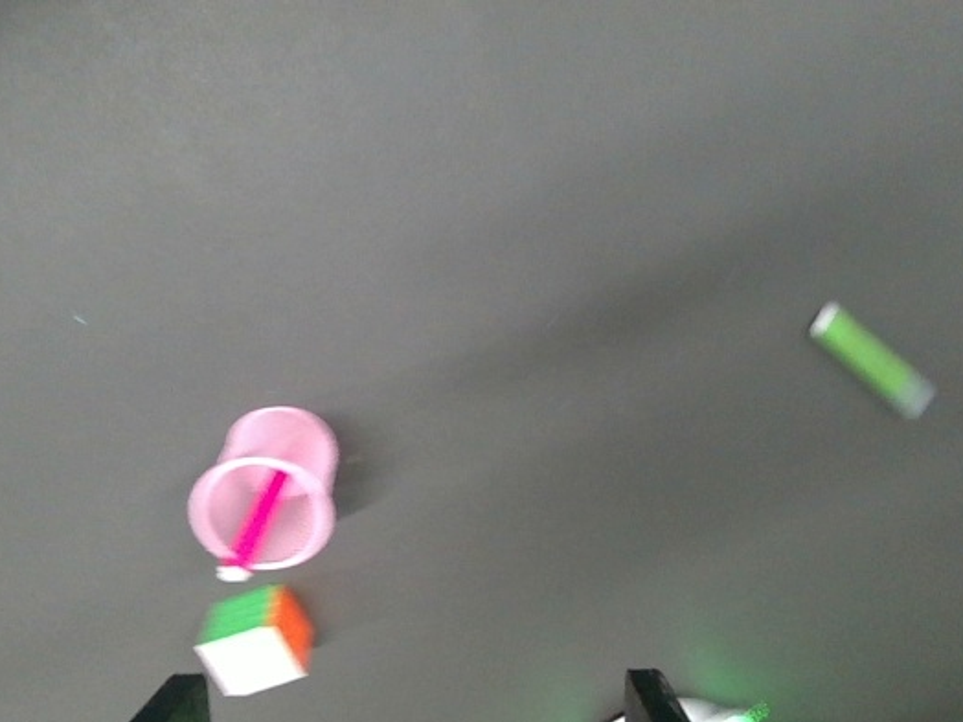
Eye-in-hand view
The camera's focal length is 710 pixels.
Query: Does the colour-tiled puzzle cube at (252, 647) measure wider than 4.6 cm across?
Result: yes
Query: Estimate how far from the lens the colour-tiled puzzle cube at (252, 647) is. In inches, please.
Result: 23.0
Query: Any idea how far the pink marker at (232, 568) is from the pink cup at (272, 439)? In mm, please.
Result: 97
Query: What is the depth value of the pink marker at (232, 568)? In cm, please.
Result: 49.9
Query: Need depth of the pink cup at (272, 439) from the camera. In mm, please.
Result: 525
